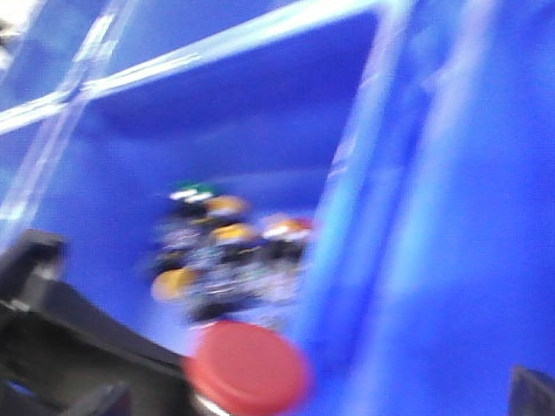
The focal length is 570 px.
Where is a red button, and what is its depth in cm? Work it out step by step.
Location: (245, 368)
Endpoints: (198, 340), (299, 400)
Span in pixels = √((299 − 198)² + (400 − 340)²) = 117 px
Physical span ≈ 3.7 cm
Depth = focal length × physical span / span in pixels = 570 × 3.7 / 117 = 18.0 cm
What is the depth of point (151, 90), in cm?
49.5
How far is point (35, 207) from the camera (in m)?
0.58
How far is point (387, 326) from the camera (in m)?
0.23
